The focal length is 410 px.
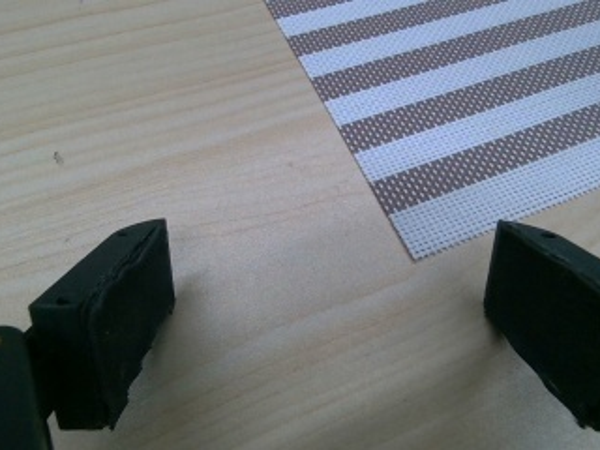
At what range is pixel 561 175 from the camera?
0.398 ft

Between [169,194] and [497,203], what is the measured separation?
0.094 metres

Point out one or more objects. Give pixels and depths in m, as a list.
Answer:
- striped placemat [497,104]: 0.134 m

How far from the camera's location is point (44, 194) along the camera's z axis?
0.383 ft

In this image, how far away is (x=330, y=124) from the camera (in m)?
0.130

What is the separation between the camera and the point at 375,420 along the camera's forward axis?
0.090 meters

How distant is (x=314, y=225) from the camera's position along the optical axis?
4.44 inches

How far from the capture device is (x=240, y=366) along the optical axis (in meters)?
0.095

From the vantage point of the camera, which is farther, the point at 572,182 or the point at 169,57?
the point at 169,57

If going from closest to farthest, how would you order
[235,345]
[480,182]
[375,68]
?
[235,345]
[480,182]
[375,68]

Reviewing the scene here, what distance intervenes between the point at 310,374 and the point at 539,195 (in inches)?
3.26

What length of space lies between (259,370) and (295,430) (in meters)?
0.015

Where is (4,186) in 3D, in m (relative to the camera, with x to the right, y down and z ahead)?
(-0.087, -0.011, 0.118)

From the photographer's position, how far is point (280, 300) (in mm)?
103

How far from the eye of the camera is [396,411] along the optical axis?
9.1cm

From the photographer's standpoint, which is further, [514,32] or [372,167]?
[514,32]

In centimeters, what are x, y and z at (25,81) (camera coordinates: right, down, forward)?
(-9.4, -4.9, 13.7)

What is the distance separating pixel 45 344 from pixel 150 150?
7.5 cm
